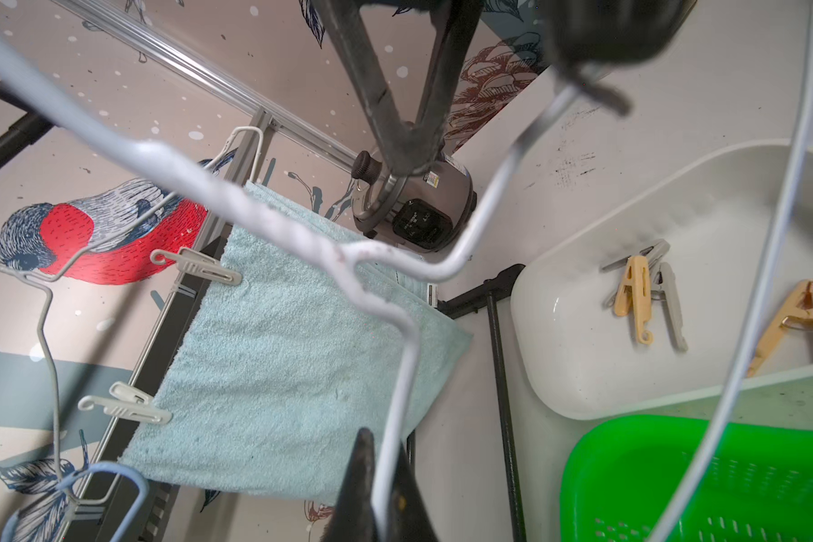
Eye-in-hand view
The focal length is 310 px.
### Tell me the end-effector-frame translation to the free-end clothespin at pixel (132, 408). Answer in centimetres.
22.5 centimeters left, 14.9 centimeters down and 13.4 centimeters forward

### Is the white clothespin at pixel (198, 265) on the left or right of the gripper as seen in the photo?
left

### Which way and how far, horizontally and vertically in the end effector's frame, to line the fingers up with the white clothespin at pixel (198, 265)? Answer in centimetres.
16.3 centimeters left and 3.8 centimeters down

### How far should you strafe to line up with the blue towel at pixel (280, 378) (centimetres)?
10.7 centimeters left

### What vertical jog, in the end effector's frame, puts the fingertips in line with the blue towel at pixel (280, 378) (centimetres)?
17.0 centimeters down

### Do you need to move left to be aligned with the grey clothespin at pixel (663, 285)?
no

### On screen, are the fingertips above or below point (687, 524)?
above

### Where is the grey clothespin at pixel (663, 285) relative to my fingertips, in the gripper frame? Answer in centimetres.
26.8 centimeters right, 5.6 centimeters down and 18.4 centimeters forward

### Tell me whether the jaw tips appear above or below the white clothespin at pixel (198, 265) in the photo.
below

